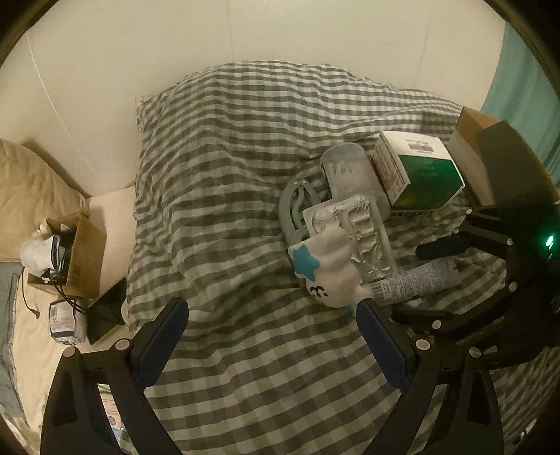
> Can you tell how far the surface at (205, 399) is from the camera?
approximately 107 millimeters
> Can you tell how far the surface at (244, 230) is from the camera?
approximately 179 millimeters
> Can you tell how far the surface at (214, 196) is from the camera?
approximately 169 millimeters
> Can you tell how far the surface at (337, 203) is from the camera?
approximately 177 millimeters
